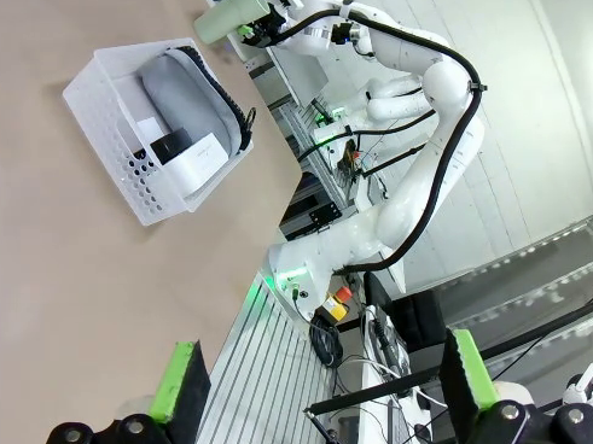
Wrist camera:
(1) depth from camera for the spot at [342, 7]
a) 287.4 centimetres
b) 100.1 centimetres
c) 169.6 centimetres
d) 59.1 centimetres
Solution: b
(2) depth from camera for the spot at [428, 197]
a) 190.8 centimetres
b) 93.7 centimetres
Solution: b
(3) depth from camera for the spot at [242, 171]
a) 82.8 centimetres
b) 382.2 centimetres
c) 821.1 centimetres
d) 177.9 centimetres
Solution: a
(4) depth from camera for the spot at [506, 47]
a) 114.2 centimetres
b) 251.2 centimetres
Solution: b
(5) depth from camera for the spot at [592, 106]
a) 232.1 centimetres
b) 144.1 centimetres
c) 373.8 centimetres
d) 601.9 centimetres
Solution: a
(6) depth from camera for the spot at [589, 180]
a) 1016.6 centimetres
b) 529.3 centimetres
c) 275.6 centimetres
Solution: c
